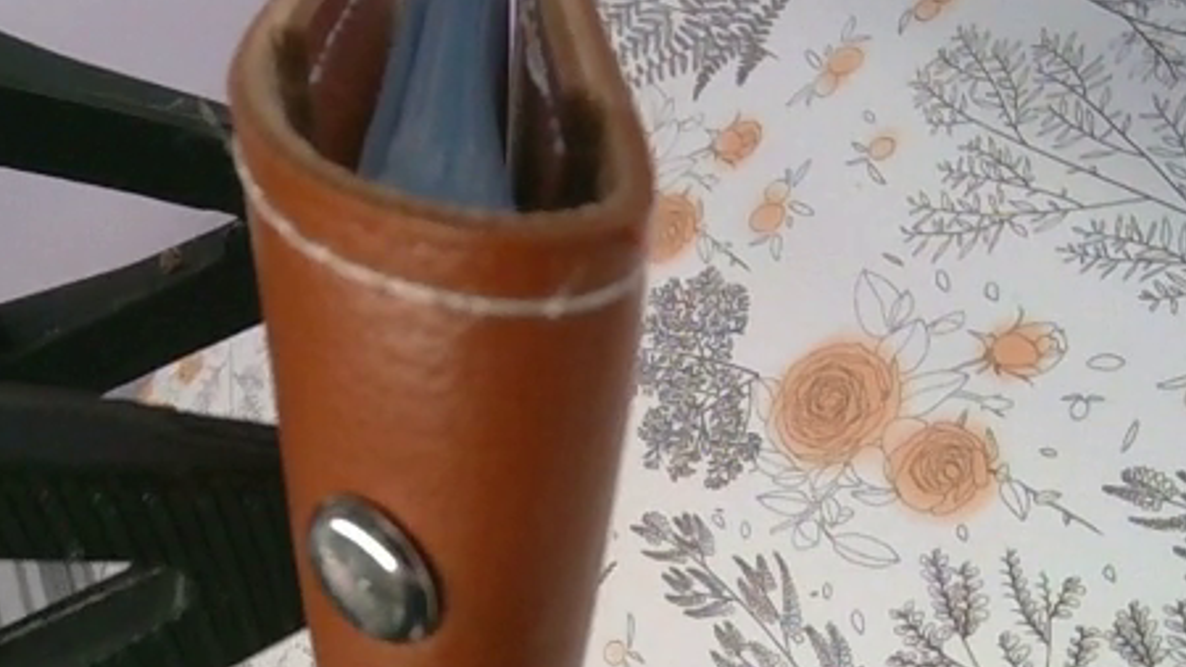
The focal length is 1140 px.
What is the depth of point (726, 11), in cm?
43.7
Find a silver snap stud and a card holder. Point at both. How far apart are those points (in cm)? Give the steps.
Silver snap stud: pixel (367, 565), depth ~ 4.5 cm
Card holder: pixel (446, 228), depth ~ 3.7 cm
Offset in the image plane ~ 1.2 cm
Depth offset = 4.5 - 3.7 = 0.8 cm
Total distance = sqrt(offset in the image plane**2 + depth offset**2) = sqrt(1.2**2 + 0.8**2) = 1.4 cm
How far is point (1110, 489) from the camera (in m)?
0.283
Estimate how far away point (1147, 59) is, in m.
0.316
